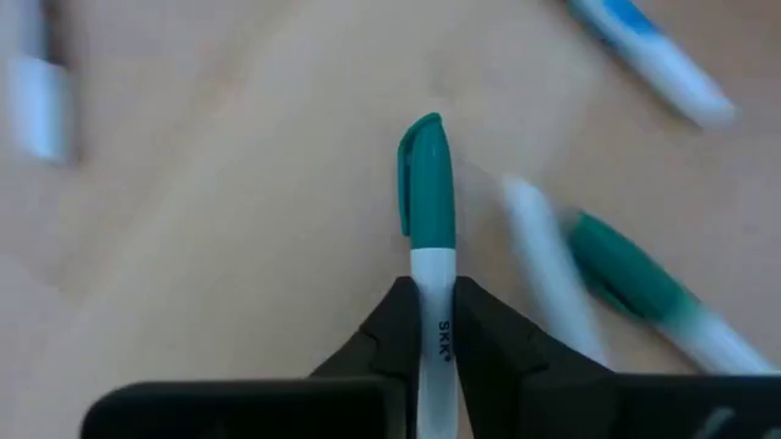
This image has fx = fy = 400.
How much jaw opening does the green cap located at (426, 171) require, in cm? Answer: Around 1.5 centimeters.
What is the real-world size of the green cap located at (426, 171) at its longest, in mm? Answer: Around 35 millimeters.
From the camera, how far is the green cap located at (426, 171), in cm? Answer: Around 10.1 centimeters.
